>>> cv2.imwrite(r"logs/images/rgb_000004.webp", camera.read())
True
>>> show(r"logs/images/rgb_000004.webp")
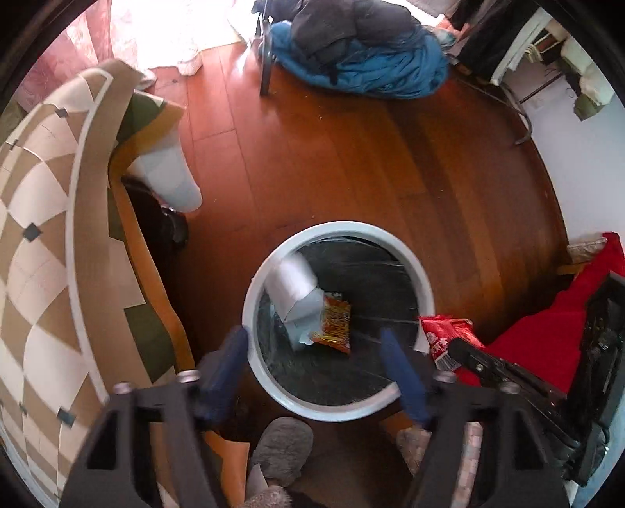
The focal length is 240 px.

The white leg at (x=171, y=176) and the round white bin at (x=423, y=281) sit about 0.442 metres from each other.
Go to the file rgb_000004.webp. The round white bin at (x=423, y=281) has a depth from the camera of 0.292 metres.
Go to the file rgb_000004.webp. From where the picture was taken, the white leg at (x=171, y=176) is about 0.353 metres away.
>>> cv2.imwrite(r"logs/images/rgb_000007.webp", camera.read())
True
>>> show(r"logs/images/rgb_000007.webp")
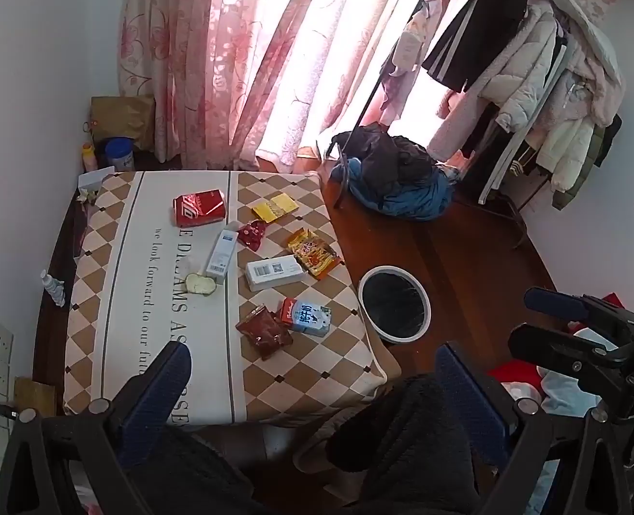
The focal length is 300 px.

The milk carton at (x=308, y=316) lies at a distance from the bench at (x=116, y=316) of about 0.348 metres.
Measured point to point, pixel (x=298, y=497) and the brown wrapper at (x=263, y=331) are 0.614 metres apart.
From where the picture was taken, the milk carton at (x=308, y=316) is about 0.516 metres away.
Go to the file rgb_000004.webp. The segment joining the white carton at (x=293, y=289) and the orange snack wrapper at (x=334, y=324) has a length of 0.219 metres.
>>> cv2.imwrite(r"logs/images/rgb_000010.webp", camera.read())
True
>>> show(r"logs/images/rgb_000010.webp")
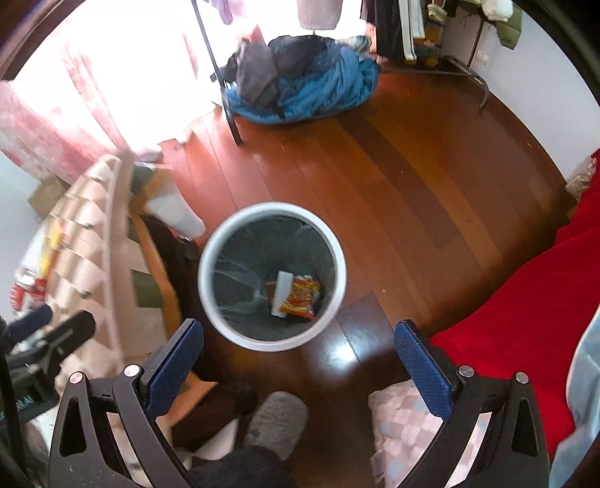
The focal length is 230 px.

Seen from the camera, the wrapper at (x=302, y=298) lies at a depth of 0.518 metres.
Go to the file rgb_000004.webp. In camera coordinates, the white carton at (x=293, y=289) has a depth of 0.248 metres.
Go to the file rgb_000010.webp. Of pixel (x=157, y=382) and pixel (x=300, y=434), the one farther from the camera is pixel (x=300, y=434).
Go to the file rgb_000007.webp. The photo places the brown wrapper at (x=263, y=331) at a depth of 0.490 metres.
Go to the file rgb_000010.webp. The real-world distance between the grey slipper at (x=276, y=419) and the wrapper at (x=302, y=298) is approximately 0.309 metres.
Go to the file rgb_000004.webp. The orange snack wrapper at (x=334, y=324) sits 0.440 metres from the camera.
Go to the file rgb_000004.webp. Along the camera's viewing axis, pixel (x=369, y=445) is 0.516 metres out.
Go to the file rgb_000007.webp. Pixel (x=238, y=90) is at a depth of 0.994 metres.
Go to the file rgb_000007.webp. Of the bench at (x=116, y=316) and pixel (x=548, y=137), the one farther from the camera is pixel (x=548, y=137).
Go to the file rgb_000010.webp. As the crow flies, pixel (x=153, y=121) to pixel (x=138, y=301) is 0.847 metres.
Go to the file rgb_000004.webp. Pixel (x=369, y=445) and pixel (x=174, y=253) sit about 0.708 metres from each other.
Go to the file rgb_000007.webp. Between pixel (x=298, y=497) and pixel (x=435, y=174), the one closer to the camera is pixel (x=298, y=497).
